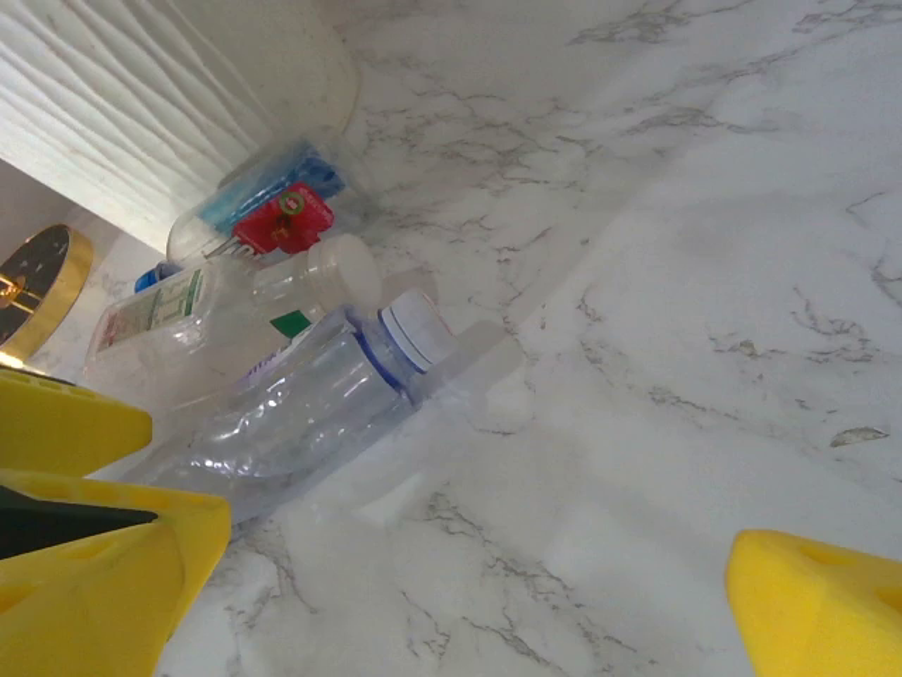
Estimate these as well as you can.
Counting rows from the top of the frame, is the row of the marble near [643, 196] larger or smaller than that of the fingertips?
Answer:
smaller
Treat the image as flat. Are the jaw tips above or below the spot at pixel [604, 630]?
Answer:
above
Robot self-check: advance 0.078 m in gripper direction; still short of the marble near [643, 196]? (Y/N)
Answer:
Y
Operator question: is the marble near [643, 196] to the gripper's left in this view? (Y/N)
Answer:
N
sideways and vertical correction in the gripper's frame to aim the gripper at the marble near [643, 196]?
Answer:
right: 0.083 m, then up: 0.028 m
